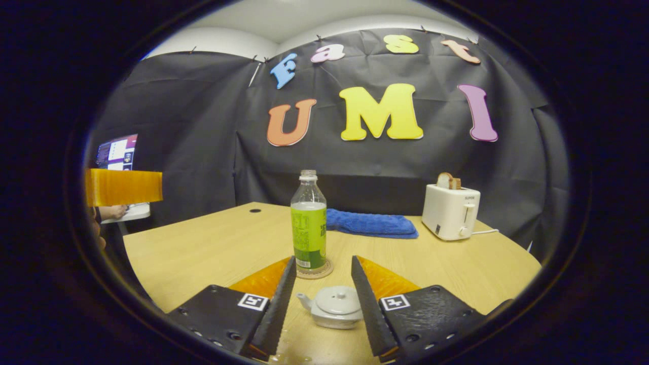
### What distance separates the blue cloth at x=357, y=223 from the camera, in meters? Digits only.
0.532

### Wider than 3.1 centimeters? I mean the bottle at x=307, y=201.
Yes.

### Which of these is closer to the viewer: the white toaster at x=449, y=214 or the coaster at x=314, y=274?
coaster

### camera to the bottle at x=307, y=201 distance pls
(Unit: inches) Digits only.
10.2

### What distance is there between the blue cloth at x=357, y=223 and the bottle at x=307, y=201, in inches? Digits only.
12.8

